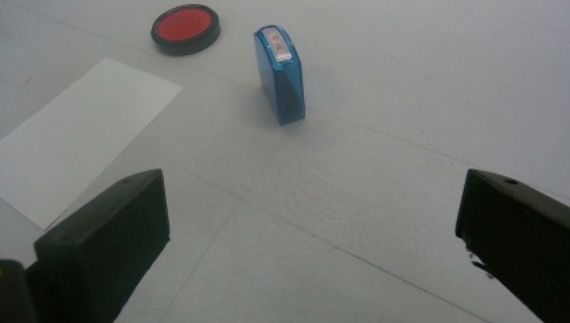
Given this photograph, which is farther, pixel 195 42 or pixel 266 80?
pixel 195 42

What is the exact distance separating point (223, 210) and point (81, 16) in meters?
0.321

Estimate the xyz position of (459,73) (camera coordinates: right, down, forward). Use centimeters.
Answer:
(14.5, -7.4, 24.0)

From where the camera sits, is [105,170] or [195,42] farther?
[195,42]

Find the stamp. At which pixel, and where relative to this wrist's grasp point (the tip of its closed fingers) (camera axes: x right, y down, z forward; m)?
(281, 69), offset (-0.010, -0.067, 0.074)

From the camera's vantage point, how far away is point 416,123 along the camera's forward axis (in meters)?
0.217

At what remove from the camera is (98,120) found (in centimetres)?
24.8

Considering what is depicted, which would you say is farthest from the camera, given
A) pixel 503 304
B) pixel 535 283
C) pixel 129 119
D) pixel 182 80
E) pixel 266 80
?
pixel 182 80

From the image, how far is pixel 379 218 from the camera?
0.596ft

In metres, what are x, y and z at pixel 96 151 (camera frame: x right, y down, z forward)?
(-0.149, -0.008, 0.231)

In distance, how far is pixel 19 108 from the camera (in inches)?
10.48

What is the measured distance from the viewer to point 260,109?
23.8 cm

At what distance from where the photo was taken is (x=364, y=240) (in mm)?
175

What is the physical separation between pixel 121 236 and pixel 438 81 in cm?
25.1

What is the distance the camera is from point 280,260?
0.570 feet

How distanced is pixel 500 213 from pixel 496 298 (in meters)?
0.113

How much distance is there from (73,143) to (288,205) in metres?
0.187

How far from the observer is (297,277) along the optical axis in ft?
0.550
